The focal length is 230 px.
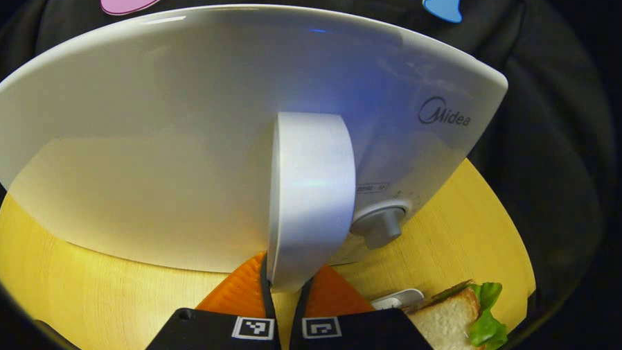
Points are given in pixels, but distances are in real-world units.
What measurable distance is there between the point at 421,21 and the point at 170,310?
2.450 ft

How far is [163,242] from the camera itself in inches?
4.93

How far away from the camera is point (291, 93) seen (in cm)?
6.0

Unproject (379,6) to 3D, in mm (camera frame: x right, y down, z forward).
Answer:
(173, -425, 343)

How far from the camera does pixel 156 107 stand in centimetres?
5.4

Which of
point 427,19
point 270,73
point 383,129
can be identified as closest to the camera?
point 270,73

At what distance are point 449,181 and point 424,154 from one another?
0.380m

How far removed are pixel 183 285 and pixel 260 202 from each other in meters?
0.173

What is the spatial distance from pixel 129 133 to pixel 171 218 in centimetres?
6.4

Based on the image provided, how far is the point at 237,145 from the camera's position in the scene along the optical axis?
71mm

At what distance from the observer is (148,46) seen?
39 mm

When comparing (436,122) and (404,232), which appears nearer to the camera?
(436,122)

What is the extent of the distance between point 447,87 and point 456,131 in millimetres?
28

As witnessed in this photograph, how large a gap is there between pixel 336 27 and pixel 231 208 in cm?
9.4

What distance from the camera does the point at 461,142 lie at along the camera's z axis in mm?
89

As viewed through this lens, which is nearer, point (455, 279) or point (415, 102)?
point (415, 102)

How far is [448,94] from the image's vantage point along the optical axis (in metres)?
0.067

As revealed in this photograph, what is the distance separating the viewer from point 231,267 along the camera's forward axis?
6.59 inches

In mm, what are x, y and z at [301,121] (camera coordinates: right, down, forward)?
(-3, -17, 62)

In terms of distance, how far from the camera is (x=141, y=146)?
0.064m

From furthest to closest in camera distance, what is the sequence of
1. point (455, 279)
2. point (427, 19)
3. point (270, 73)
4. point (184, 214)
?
1. point (427, 19)
2. point (455, 279)
3. point (184, 214)
4. point (270, 73)

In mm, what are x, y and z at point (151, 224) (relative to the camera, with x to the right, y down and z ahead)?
(-95, 36, 106)
